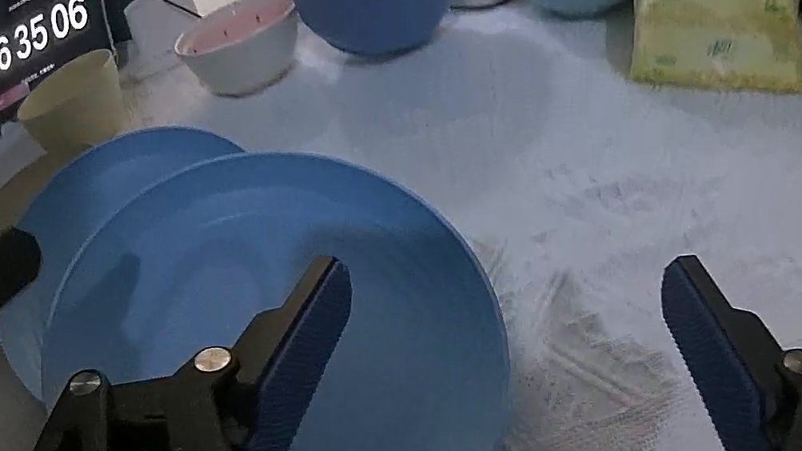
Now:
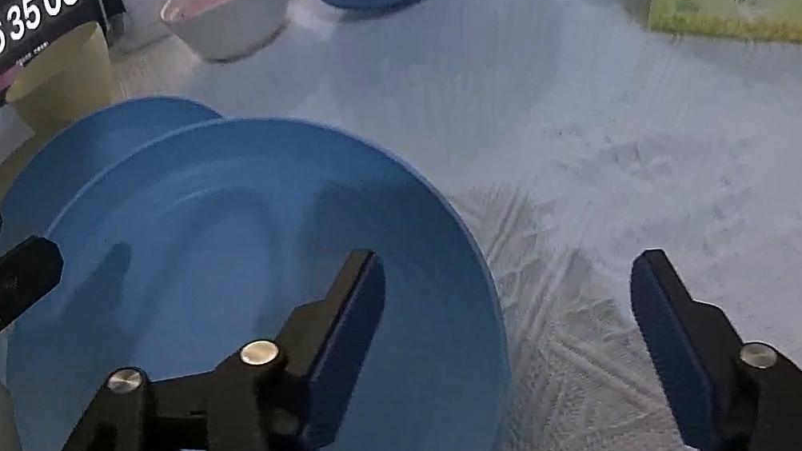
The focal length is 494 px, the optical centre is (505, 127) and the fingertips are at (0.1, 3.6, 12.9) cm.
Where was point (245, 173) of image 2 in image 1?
[271, 203]
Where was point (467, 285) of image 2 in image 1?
[470, 296]
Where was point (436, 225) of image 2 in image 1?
[446, 249]
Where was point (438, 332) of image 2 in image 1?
[448, 339]
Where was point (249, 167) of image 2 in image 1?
[274, 198]
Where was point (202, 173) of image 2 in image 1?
[229, 202]
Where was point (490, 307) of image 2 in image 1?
[493, 318]
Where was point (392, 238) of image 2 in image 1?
[406, 260]
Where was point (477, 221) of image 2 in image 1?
[479, 248]
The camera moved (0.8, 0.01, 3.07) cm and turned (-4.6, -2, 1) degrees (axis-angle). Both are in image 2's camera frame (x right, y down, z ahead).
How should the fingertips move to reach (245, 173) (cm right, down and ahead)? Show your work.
Match in image 1: (271, 203)
Lens distortion: too large to triangulate
Depth ≈ 18.4 cm
Right of the camera ≈ -10.8 cm
Down from the camera ≈ 1.9 cm
From the fingertips = (right, down, depth) - fingertips = (-10.8, 1.9, 18.4) - (0.1, 3.6, 12.9) = (-10.9, -1.7, 5.5) cm
Is that point where the fingertips would close? no
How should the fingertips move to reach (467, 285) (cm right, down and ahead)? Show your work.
Match in image 1: (470, 296)
Lens distortion: too large to triangulate
Depth ≈ 15.5 cm
Right of the camera ≈ -1.2 cm
Down from the camera ≈ 5.2 cm
From the fingertips = (right, down, depth) - fingertips = (-1.2, 5.2, 15.5) - (0.1, 3.6, 12.9) = (-1.3, 1.6, 2.6) cm
Is that point where the fingertips would close? no
